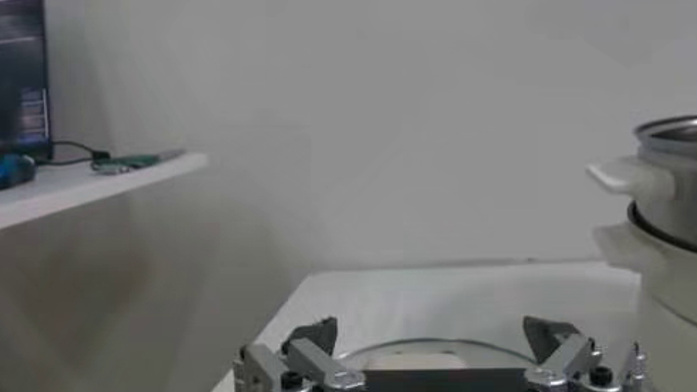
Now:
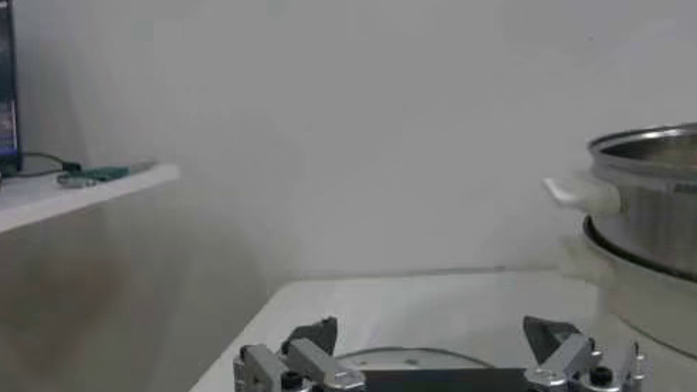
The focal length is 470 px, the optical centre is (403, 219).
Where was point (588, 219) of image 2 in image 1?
[633, 206]
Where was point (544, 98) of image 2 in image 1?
[577, 85]
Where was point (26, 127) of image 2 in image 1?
[57, 116]
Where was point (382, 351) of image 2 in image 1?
[416, 342]
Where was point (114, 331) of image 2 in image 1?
[141, 319]
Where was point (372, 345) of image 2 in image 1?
[406, 336]
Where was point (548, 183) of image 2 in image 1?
[593, 170]
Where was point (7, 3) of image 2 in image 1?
out of view
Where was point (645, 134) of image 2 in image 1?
[694, 120]
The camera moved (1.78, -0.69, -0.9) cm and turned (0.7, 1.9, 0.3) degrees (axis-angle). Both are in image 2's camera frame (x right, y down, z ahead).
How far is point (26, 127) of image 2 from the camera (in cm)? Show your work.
Match in image 1: (57, 116)
Lens distortion: small
With the camera's turn undone = (57, 116) rotated by (-0.7, -1.9, -0.3) degrees = (33, 121)
Shift in x = 33 - 26 = 7 px, too small to triangulate
Depth ≈ 77.4 cm
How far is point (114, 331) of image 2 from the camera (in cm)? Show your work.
Match in image 1: (141, 319)
Lens distortion: small
With the camera's turn undone = (141, 319) rotated by (-0.7, -1.9, -0.3) degrees = (120, 328)
Shift in x = 120 - 114 = 6 px, too small to triangulate
Depth ≈ 86.2 cm
